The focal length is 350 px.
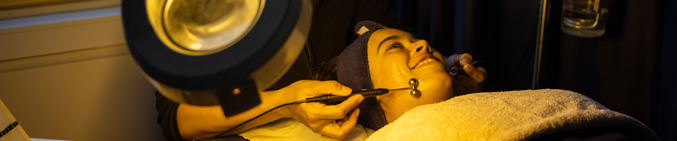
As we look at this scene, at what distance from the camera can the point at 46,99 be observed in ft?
4.09

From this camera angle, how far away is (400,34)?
1031 mm

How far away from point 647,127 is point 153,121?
1587 millimetres

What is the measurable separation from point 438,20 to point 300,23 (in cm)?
131

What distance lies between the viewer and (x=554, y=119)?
64 cm

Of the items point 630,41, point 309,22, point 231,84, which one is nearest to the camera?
point 231,84

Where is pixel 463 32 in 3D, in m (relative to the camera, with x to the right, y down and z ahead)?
(0.52, -0.16, 1.46)

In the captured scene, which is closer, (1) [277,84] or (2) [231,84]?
(2) [231,84]

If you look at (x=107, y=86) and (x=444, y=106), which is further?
(x=107, y=86)

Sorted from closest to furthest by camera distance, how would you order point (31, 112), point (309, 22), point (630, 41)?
1. point (309, 22)
2. point (630, 41)
3. point (31, 112)

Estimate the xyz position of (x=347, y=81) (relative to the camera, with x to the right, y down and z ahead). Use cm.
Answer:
(3, 3, 102)

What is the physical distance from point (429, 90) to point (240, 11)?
0.60 m

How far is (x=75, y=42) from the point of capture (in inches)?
48.0

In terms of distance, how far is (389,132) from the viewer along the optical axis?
0.77 metres

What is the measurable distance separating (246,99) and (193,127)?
716 millimetres

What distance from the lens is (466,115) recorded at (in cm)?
69

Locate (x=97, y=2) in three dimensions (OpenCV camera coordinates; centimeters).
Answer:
(-93, -26, 134)

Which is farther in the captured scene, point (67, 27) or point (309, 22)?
point (67, 27)

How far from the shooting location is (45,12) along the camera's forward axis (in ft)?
4.11

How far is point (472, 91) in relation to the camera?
112 centimetres

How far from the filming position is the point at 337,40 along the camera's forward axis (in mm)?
1314

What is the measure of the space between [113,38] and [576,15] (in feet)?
5.10

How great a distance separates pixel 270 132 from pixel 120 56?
718 millimetres
